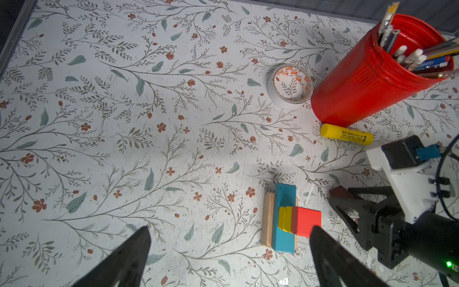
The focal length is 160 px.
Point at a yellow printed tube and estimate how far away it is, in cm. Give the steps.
Location: (346, 134)
Edge pixels: (320, 129), (373, 140)
Span in pixels = √((373 - 320)² + (140 - 129)²) = 54 px
Physical span ≈ 10.3 cm
Depth = focal length · physical span / span in pixels = 160 · 10.3 / 54 = 30.5 cm
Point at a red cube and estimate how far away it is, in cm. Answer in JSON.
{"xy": [306, 221], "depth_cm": 19.2}
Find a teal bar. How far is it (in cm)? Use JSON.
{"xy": [284, 198], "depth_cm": 25.0}
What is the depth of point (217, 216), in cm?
27.3
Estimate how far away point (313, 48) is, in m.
0.397
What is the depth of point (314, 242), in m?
0.090
